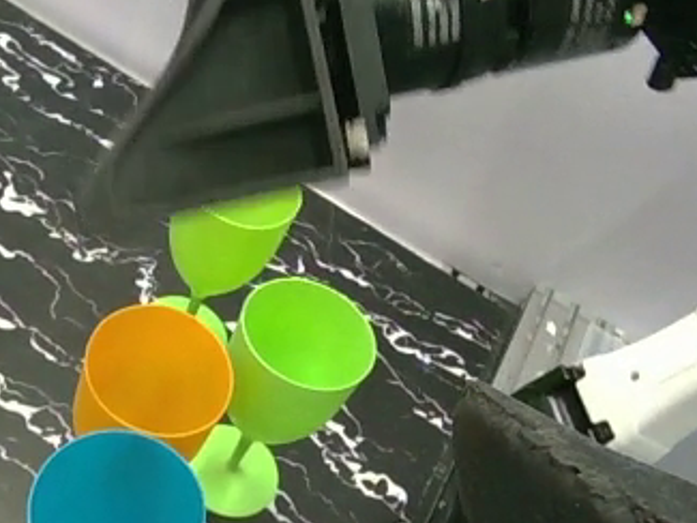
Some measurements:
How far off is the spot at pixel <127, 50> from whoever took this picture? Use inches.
35.8 in
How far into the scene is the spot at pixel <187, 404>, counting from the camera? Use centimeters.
47.2 cm
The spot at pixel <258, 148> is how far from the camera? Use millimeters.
251 mm
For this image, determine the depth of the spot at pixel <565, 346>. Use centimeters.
84.5 cm
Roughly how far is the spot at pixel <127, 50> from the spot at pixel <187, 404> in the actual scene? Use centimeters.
55.9 cm
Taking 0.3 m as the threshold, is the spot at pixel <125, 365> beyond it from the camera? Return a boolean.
true
